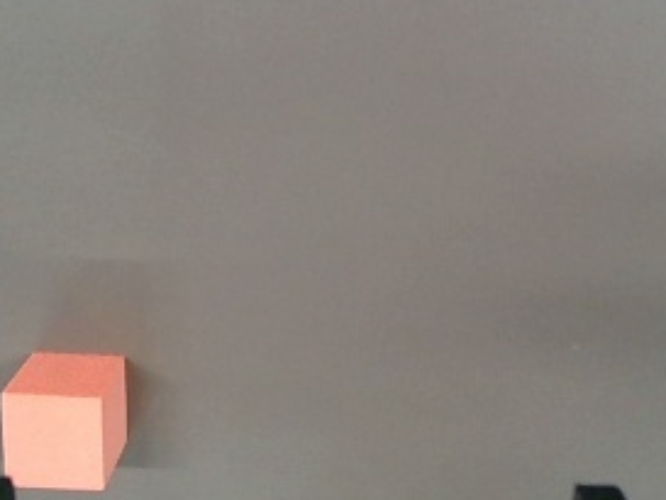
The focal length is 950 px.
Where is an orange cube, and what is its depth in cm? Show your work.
Position in the image: (62, 403)
Endpoints: (63, 354), (63, 489)
Apparent span = 489 - 354 = 135 px
Real span: about 8.2 cm
Depth = focal length * real span / apparent span = 950 * 8.2 / 135 = 57.7 cm
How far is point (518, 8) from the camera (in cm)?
56.6
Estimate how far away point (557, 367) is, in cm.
62.5
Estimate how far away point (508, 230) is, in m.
0.600
